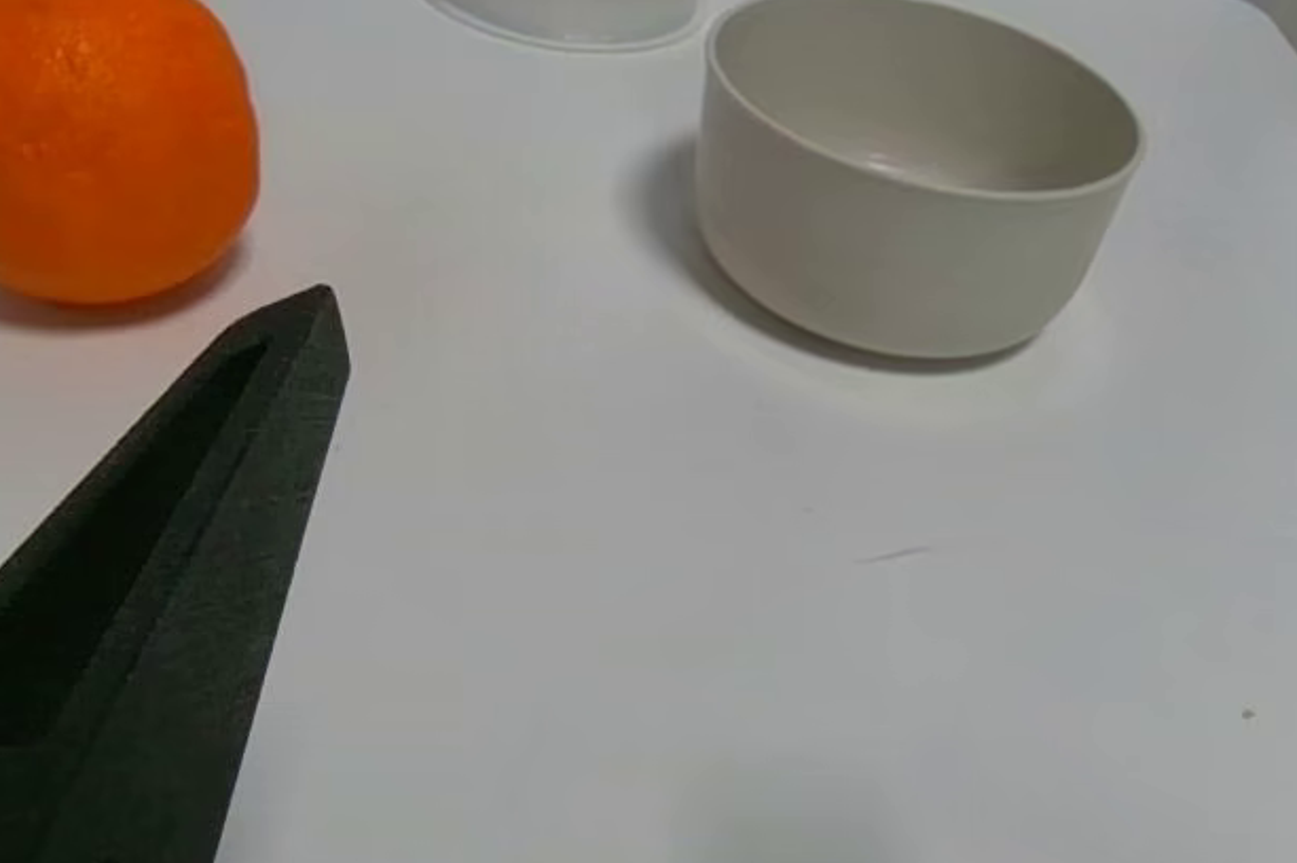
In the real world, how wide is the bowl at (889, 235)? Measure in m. Approximately 0.101 metres
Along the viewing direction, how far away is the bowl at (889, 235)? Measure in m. Approximately 0.318 metres
